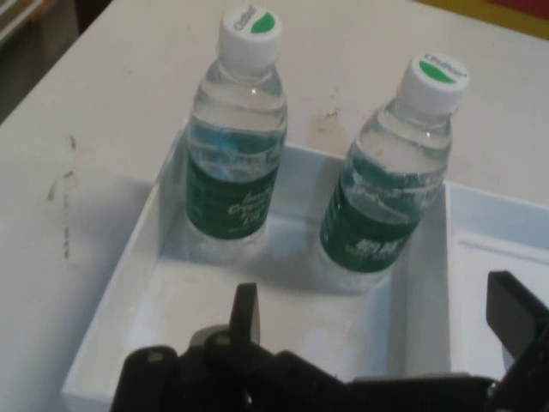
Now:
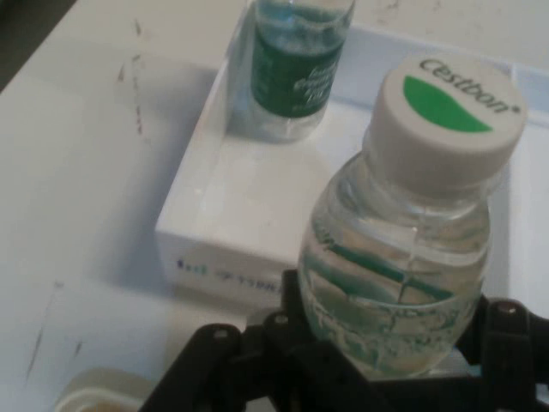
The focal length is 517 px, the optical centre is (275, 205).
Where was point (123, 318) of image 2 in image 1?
out of view
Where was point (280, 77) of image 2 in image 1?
[214, 202]
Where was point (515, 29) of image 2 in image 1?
hidden
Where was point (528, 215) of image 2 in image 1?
[472, 345]
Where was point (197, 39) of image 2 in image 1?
[135, 154]
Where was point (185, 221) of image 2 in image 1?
[108, 360]
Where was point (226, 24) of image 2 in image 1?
[166, 137]
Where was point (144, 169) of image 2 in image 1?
[68, 297]
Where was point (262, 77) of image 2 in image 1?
[195, 200]
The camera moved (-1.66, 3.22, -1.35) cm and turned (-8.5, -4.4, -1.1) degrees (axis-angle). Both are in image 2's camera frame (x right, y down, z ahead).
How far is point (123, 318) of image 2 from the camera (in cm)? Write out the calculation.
Match in image 1: out of view, so can't triangulate
Depth ≈ 32.0 cm
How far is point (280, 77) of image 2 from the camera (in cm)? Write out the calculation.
Match in image 1: (214, 202)
Lens distortion: small
Without the rotation = (214, 202) rotated by (8.5, 4.4, 1.1) degrees = (254, 124)
Parallax in y = 124 − 77 = 47 px
Pixels from centre = 124 − 205 = -81 px
Depth = (focal length × move down − pixels from centre × move ahead) / parallax = (517 × 3.22 − (-81) × (-1.35)) / 47 = (1664.74 − 109.35) / 47 = 1555.39 / 47 = 33.1 cm
